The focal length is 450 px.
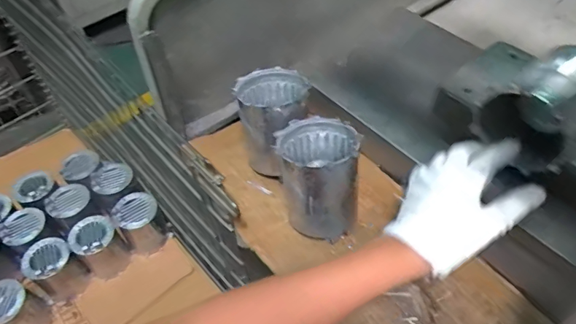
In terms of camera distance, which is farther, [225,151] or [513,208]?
[225,151]

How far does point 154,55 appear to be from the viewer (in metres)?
0.571

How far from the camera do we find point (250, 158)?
24.82 inches

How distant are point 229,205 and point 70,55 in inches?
33.97

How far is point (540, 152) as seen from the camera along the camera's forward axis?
0.463 meters

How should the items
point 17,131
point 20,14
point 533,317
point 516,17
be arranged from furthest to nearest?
1. point 17,131
2. point 20,14
3. point 516,17
4. point 533,317

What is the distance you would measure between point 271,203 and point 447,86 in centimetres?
26.1

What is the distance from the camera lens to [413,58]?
64.9 centimetres

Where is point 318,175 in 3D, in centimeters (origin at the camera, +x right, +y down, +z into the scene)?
(3.2, 1.4, 48.0)

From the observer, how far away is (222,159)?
64.8 centimetres

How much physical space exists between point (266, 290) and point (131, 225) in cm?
59.0

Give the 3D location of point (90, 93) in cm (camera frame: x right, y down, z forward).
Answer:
(-58.7, -20.5, 135.2)

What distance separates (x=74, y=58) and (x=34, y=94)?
0.398 m

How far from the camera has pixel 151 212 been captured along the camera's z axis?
922 mm

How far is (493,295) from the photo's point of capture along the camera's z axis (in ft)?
1.662

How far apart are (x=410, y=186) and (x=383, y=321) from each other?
15.0 centimetres

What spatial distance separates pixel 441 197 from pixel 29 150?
1.309 metres

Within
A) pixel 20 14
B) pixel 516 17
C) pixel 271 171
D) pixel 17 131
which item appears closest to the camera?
pixel 271 171

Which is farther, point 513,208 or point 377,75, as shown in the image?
point 377,75

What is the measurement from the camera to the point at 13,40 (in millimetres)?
1221

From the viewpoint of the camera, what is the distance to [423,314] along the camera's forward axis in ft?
1.610

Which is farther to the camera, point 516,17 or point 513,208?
point 516,17

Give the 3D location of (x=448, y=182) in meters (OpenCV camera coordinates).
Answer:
(0.155, 0.020, 0.440)
